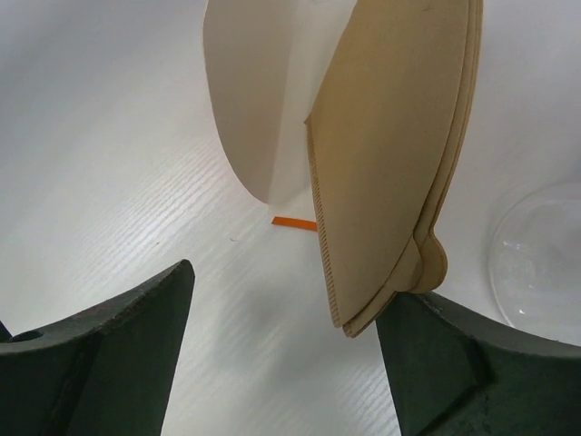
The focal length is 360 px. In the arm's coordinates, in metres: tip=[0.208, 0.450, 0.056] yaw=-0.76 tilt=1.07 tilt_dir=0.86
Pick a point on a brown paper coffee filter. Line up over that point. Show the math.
Brown paper coffee filter: at (388, 120)
Where the gripper would land: (288, 274)
Offset right in the image ≈ 0.036 m
Offset up in the image ≈ 0.040 m
Image right, in the arm's axes = (cos(yaw), sin(yaw)) = (cos(-0.76), sin(-0.76)) = (0.725, -0.689)
Image up, in the arm's axes = (-sin(yaw), cos(yaw)) = (0.689, 0.725)
Move = offset right × image right + offset up × image up = 0.036 × (0.725, -0.689) + 0.040 × (0.689, 0.725) = (0.054, 0.004) m
New position = tip + move = (0.208, 0.450) + (0.054, 0.004) = (0.262, 0.454) m
Distance to move = √(0.054² + 0.004²) = 0.054 m
Already lined up (within 0.02 m)? 0.054 ≥ 0.02, so no
